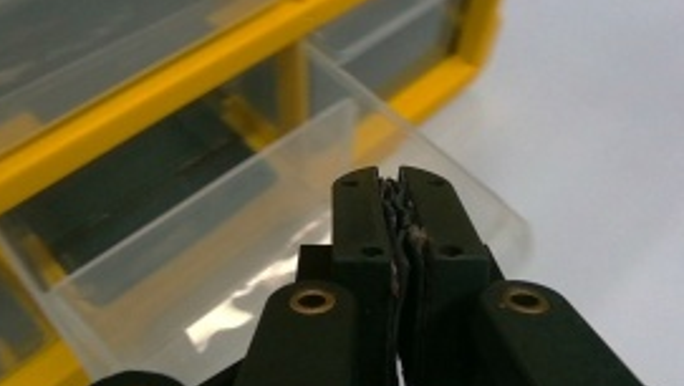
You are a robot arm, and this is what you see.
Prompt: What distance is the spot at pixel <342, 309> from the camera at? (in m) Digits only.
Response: 0.071

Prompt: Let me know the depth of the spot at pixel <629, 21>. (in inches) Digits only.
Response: 14.9

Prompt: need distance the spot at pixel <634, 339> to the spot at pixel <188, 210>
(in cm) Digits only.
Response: 20.8

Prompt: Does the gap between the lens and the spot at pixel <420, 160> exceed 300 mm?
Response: no

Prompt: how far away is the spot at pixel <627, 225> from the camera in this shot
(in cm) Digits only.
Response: 28.4

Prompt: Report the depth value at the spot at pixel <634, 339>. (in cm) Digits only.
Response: 25.0

